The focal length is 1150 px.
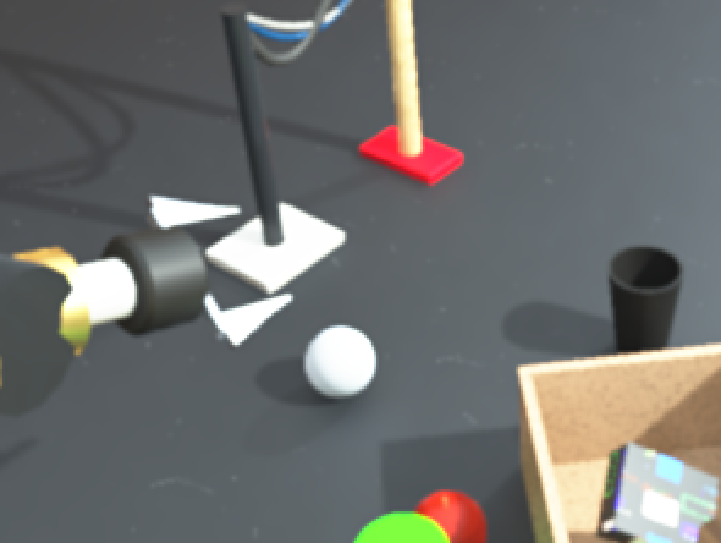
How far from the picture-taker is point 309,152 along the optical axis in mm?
1512

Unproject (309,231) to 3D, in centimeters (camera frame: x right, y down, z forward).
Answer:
(-5.9, -4.8, 134.8)

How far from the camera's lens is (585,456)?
103.8 cm

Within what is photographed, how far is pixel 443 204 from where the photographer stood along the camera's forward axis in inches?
54.72

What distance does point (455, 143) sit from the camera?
1.497 m

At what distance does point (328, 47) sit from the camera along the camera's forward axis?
1.745m

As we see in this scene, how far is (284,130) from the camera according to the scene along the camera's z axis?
1562 millimetres

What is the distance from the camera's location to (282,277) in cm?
129.2

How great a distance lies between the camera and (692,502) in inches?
34.48

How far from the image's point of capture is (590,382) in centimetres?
98.3
